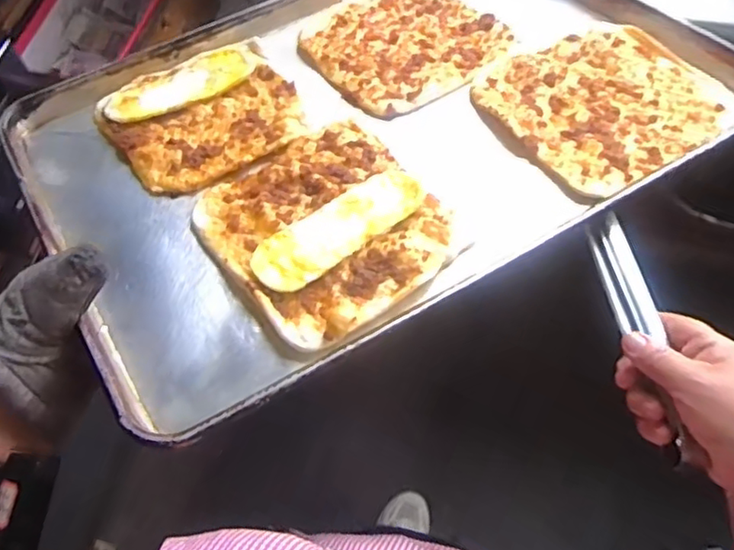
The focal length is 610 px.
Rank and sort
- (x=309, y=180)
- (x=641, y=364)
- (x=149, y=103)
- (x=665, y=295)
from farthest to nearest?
(x=665, y=295) > (x=149, y=103) > (x=309, y=180) > (x=641, y=364)

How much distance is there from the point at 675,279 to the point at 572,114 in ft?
3.180

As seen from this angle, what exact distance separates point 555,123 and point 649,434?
26.6cm

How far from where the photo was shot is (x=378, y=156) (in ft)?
1.737

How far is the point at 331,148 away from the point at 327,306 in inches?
6.43

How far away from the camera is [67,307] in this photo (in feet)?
1.286

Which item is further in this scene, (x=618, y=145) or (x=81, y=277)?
(x=618, y=145)

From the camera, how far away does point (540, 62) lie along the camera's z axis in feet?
1.930

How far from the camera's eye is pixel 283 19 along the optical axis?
65.6cm

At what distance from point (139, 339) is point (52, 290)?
7.6cm

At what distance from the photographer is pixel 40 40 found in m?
0.919

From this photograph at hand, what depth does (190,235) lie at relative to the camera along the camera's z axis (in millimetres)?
483

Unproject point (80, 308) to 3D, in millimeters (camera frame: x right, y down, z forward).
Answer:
(-199, 23, 404)

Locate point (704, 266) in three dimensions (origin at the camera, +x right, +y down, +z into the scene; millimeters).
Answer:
(697, -18, 1377)

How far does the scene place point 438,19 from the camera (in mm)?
655

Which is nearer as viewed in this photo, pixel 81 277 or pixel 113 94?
pixel 81 277

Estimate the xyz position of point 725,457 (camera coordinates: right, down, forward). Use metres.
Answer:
(0.212, 0.109, 0.394)

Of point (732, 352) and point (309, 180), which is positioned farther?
point (309, 180)

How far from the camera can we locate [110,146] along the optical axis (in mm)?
538

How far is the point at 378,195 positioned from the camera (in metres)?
0.491

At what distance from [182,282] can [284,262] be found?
82mm

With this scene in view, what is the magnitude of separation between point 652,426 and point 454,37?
0.406m

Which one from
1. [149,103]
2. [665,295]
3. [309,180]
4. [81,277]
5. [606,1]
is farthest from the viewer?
[665,295]
